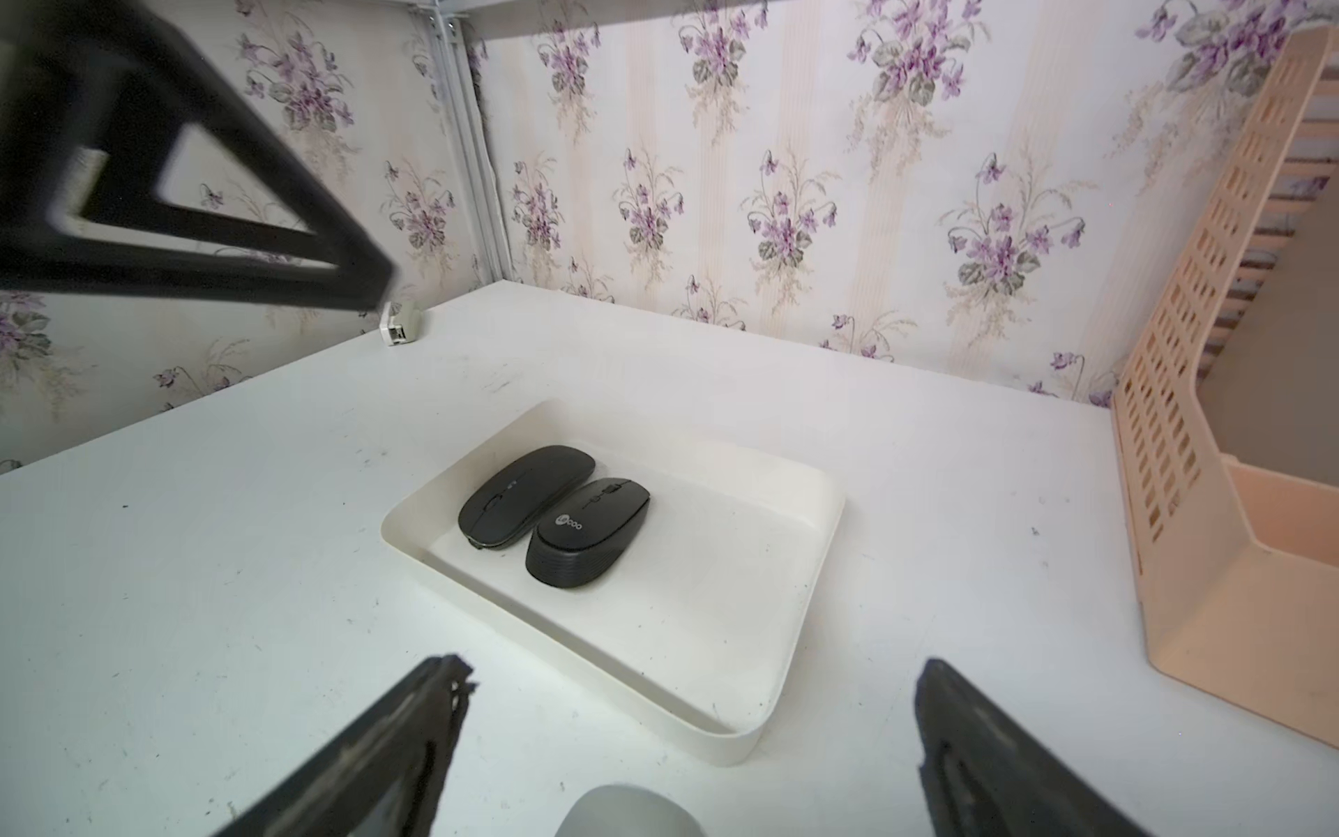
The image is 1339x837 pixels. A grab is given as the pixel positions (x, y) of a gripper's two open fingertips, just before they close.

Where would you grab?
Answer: [[540, 683], [569, 639]]

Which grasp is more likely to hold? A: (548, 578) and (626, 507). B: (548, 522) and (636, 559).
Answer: B

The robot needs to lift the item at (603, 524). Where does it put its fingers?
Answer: [[521, 546], [636, 571]]

